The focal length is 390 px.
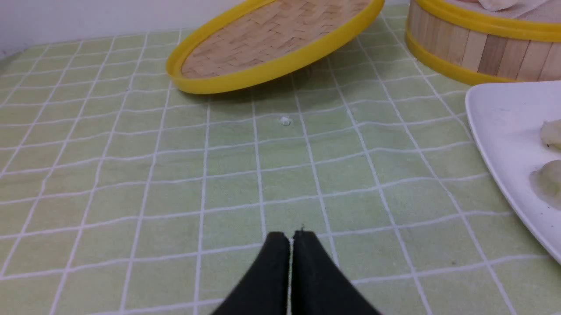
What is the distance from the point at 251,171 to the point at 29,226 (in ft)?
0.592

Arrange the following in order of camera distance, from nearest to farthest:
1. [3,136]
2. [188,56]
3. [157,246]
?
1. [157,246]
2. [3,136]
3. [188,56]

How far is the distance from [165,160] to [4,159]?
6.24 inches

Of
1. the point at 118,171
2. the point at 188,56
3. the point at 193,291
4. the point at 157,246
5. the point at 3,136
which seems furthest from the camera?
the point at 188,56

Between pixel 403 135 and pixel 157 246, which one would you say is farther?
pixel 403 135

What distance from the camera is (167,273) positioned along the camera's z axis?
27.3 cm

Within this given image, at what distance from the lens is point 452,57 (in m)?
0.416

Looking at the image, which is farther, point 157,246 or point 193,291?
point 157,246

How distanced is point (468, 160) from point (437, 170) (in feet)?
0.097

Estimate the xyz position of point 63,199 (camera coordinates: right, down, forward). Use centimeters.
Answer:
(-18.4, 3.1, 33.3)

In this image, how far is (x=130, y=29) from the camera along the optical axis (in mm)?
582

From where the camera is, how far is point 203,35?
0.537 metres

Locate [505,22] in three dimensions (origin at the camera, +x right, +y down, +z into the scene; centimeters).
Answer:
(20.4, -12.9, 36.4)

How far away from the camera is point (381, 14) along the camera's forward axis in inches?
22.25

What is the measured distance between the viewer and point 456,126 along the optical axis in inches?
14.58

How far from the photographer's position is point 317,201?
313mm

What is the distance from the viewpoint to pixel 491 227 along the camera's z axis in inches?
11.09

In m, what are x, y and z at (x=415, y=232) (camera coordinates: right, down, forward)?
(0.095, 0.050, 0.284)

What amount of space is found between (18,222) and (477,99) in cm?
40.6

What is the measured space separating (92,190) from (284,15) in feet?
1.093

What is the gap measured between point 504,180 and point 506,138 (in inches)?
2.25

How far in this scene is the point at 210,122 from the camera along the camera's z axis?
0.404m

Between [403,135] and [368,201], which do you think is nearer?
[368,201]
